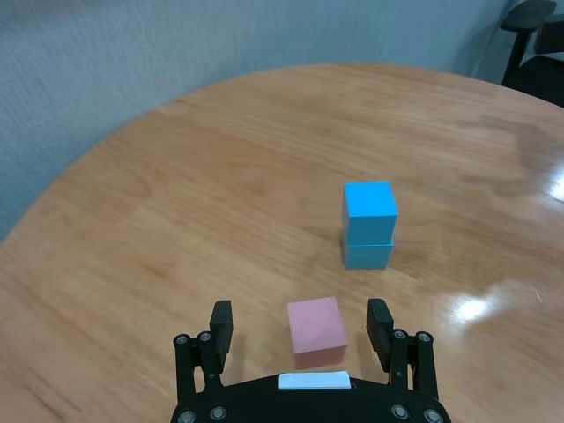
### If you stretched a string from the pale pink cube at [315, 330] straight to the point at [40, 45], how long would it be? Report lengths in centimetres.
33.7 centimeters or so.

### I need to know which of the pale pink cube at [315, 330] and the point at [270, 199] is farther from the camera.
Looks like the point at [270, 199].

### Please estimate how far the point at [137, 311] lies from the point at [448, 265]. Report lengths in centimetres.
Somewhere around 22.5 centimeters.

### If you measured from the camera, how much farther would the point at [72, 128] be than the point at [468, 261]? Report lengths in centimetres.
The point at [72, 128] is farther by 11.1 centimeters.

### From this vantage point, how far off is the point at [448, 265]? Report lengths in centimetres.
It's about 25.0 centimeters away.

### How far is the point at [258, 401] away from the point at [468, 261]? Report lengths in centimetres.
My estimate is 20.8 centimeters.

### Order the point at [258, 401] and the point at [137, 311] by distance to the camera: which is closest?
That's the point at [258, 401].

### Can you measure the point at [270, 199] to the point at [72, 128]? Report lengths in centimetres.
Looks like 23.1 centimeters.

